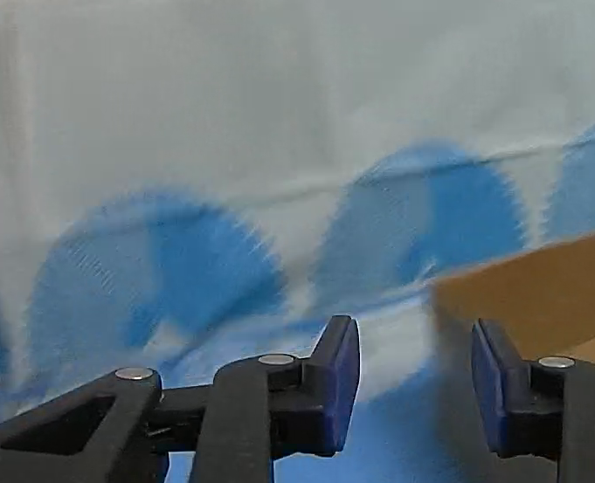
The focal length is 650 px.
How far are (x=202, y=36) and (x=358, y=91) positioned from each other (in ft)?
0.577

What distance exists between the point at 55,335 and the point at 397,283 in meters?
0.367

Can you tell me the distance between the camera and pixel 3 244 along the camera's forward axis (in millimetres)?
583

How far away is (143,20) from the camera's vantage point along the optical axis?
613mm

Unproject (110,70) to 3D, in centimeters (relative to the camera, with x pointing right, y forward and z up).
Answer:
(-18.8, 60.9, 16.2)

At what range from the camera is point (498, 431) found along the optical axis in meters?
0.100

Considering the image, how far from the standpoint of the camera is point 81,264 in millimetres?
607

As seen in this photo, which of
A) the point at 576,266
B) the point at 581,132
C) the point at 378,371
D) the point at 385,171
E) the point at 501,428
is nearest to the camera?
the point at 501,428

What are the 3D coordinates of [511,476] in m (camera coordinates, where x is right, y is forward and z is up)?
(0.131, 0.383, -0.154)

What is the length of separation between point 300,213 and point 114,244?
0.624ft

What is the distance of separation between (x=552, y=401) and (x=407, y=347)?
53.3cm

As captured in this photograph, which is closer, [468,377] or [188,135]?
[468,377]

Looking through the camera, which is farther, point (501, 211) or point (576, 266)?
point (501, 211)

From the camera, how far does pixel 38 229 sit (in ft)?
1.938

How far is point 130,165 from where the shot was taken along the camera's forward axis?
0.620m

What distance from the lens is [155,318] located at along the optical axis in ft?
2.108

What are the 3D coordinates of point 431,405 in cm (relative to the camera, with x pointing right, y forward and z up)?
(11.1, 54.3, -14.3)

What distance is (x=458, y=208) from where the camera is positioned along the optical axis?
71.9 centimetres

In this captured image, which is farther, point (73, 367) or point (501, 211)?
point (501, 211)

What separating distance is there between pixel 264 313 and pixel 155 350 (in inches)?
4.67

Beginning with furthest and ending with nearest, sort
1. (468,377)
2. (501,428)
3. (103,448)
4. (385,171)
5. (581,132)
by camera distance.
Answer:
1. (581,132)
2. (385,171)
3. (468,377)
4. (501,428)
5. (103,448)

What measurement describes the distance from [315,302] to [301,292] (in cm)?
2.0

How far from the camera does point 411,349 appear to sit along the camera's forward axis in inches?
24.32
